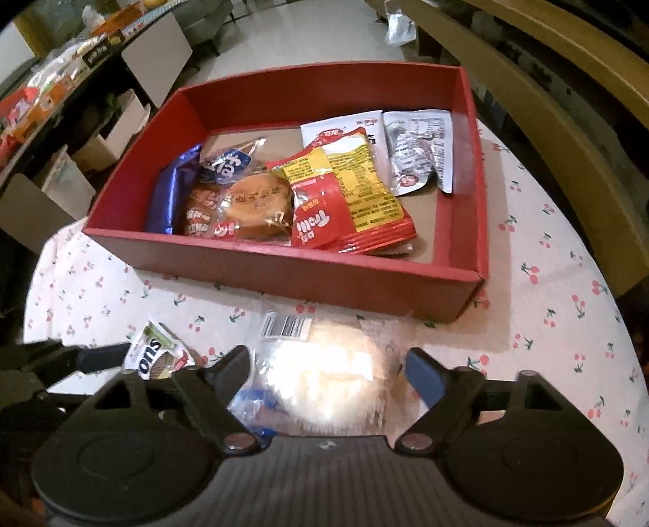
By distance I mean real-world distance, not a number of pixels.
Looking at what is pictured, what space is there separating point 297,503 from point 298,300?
0.164 metres

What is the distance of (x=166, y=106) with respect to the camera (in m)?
0.241

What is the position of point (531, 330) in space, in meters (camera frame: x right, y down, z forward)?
(0.133, 0.032, 0.162)

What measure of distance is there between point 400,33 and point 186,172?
0.774 m

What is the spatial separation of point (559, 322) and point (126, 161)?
372 millimetres

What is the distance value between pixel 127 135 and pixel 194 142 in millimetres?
634

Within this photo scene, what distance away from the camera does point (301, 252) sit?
5.33 inches

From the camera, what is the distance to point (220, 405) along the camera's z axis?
0.229 feet

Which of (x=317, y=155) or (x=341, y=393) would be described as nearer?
(x=341, y=393)

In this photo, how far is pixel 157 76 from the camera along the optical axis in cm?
77.5

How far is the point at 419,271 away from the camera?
12.1 centimetres

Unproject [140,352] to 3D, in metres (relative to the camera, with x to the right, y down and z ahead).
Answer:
(-0.139, 0.052, 0.191)

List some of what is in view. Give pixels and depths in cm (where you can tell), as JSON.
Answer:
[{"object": "white sachet", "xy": [422, 150], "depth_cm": 20.7}, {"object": "clear-wrapped pale pastry", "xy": [325, 365]}]

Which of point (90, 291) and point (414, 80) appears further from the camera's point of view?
point (90, 291)

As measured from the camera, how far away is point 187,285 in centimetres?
22.6

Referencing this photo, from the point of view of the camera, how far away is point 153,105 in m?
0.774

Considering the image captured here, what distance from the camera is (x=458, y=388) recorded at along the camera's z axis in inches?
3.08
